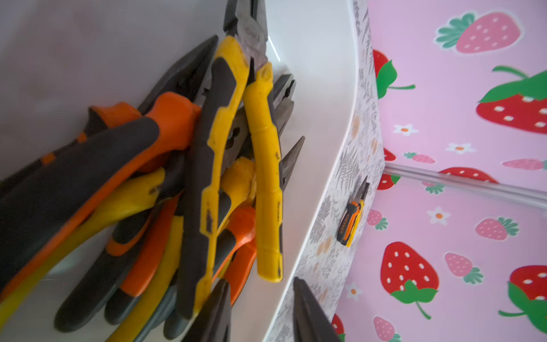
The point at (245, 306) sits 0.154 meters from the camera.
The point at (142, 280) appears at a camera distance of 0.099 meters.
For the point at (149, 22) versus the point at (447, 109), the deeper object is the point at (447, 109).
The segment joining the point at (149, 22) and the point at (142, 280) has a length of 0.123 meters.
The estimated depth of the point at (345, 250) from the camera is 0.567 meters.
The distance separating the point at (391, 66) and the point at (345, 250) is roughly 0.451 meters.
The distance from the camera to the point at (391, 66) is 0.386 meters.
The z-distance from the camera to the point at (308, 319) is 0.067 meters.
